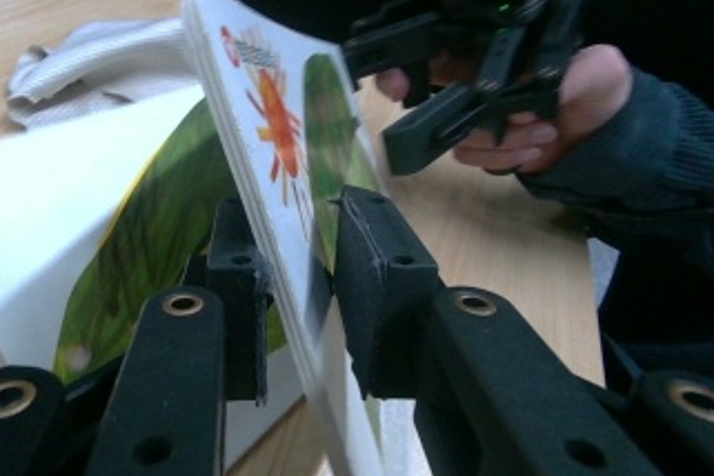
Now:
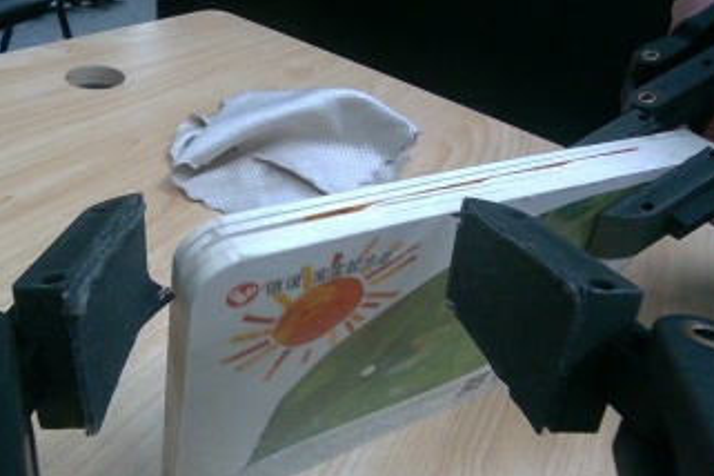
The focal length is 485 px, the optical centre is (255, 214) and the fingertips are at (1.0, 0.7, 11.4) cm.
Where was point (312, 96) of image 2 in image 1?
[162, 25]
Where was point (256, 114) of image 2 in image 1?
[102, 44]
